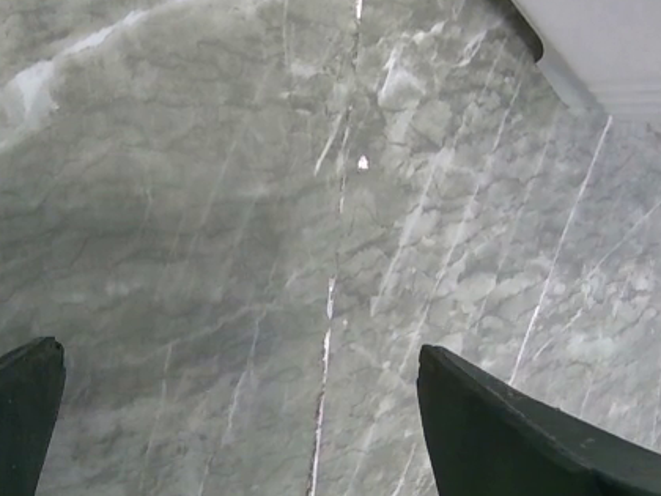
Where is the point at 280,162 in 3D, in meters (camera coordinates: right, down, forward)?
(-0.018, -0.029, 0.216)

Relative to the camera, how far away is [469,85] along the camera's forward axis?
27.3cm

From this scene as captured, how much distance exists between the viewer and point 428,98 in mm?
258

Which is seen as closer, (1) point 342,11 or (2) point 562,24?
(1) point 342,11

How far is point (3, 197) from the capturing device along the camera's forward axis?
0.16m

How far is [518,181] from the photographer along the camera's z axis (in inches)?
11.88

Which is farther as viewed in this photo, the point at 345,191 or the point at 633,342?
the point at 633,342

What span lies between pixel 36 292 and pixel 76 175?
0.116 feet

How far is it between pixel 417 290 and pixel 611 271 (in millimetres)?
155

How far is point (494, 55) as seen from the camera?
0.28m

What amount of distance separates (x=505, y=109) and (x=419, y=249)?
79mm

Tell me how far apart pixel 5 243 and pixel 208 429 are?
0.09m

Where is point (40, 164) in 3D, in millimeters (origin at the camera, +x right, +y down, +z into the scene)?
(-81, -23, 166)

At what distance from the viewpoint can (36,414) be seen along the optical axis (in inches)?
4.89

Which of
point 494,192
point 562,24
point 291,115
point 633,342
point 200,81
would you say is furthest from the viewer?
point 633,342

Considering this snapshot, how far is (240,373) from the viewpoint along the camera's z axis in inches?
8.47

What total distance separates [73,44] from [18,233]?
0.181 feet

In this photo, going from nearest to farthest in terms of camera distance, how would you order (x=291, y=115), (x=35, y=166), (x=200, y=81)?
(x=35, y=166) → (x=200, y=81) → (x=291, y=115)

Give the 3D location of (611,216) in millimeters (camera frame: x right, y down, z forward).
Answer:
(153, -17, 357)

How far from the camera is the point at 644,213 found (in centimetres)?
38.0

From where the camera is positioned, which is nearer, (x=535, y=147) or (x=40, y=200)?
(x=40, y=200)

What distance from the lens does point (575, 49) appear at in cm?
26.1
